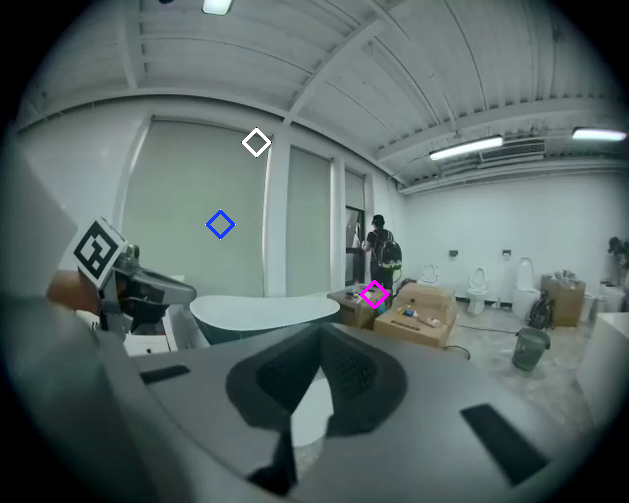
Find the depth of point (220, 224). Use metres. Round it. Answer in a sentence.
That's 1.4 metres.
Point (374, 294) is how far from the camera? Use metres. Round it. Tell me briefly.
Somewhere near 1.6 metres.
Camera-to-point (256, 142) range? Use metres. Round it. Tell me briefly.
1.5 metres or so.
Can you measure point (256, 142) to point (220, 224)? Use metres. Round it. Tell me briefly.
1.1 metres
